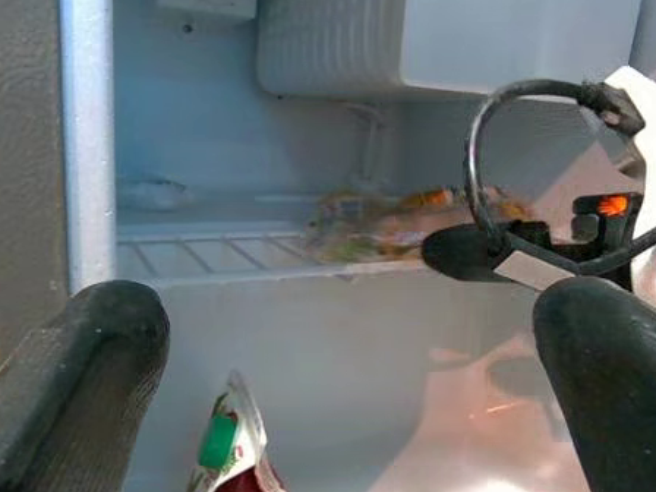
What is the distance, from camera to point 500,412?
49.2 centimetres

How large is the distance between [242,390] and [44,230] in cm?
19.2

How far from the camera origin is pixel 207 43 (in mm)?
507

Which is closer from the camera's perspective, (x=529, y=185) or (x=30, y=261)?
(x=30, y=261)

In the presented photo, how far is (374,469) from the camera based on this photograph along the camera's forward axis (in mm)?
437

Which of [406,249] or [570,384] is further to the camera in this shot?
[406,249]

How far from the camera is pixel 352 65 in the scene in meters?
0.387

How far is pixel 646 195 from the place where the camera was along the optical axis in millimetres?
250

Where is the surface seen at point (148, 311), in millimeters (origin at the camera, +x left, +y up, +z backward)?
(27, -10, -88)

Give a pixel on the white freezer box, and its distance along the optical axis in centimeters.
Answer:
[447,6], 33.9 centimeters

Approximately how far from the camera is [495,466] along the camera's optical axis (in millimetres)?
448

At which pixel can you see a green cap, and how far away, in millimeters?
(218,441), 337 millimeters

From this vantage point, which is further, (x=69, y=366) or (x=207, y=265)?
(x=207, y=265)

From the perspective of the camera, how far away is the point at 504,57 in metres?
0.362

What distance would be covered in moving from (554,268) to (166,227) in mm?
265

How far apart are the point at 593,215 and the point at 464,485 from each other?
0.802 feet

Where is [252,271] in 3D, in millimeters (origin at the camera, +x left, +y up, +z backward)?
(43, -15, -335)

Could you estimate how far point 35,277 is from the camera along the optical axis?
7.57 inches

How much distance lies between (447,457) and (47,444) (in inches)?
17.34
